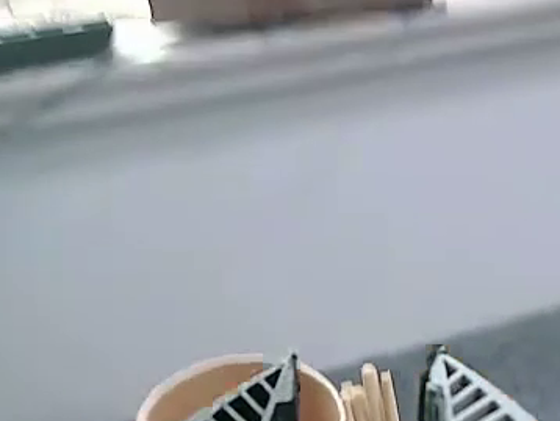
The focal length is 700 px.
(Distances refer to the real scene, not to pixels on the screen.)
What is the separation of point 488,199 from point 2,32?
1.267 ft

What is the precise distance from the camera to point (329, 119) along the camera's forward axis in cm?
53.6

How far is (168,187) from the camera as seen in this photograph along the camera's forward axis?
526 millimetres

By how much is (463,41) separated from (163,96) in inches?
8.96

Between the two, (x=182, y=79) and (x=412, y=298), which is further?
(x=412, y=298)

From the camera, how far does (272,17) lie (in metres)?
0.497

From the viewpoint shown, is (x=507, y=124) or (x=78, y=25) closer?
(x=78, y=25)

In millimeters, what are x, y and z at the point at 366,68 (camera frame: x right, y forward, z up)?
(64, 529, 105)

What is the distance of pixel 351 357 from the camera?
1.996 feet

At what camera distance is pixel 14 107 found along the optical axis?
0.479m

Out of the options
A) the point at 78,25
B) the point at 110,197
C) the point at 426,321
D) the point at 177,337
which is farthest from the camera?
the point at 426,321

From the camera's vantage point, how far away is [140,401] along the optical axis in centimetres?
57.8

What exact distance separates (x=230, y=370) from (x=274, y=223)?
0.286 meters

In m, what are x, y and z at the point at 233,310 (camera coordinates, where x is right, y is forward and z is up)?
(-0.037, 0.571, -0.081)

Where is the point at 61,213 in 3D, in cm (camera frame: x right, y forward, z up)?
(-15.3, 51.6, -0.3)

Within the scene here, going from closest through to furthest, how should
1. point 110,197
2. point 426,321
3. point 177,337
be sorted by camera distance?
1. point 110,197
2. point 177,337
3. point 426,321

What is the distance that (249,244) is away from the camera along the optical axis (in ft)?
1.823

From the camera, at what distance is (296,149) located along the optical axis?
1.768 ft

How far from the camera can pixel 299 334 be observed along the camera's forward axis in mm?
591

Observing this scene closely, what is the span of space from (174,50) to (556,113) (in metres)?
0.318

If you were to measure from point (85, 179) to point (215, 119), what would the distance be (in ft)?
0.326

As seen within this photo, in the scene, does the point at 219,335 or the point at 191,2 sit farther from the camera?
the point at 219,335

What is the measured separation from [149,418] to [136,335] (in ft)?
1.059
